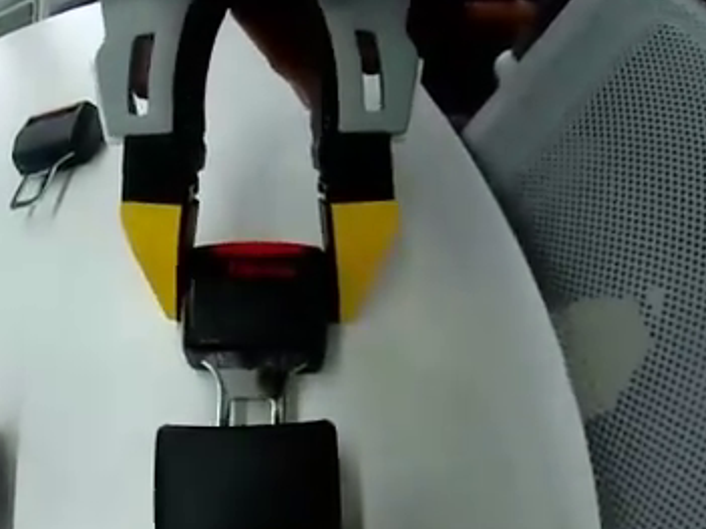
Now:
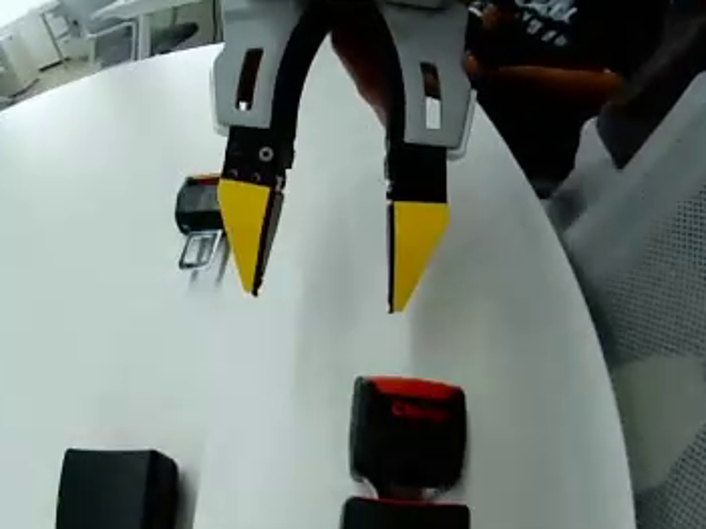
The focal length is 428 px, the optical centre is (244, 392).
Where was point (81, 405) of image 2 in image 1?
out of view
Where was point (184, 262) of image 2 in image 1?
[18, 200]
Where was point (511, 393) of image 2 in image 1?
[400, 296]
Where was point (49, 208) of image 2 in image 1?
out of view
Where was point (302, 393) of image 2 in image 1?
[131, 321]
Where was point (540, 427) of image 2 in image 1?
[443, 335]
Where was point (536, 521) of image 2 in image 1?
[450, 455]
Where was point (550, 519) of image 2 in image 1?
[470, 451]
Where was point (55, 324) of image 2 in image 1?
out of view
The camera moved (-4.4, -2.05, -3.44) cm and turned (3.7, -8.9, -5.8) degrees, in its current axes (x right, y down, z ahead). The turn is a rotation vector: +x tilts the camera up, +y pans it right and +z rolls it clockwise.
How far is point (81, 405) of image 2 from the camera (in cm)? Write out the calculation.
Match in image 1: out of view, so can't triangulate
Depth ~ 22.5 cm
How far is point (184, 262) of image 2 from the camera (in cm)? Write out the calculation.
Match in image 1: (18, 200)
Lens distortion: too large to triangulate
Depth ~ 25.6 cm
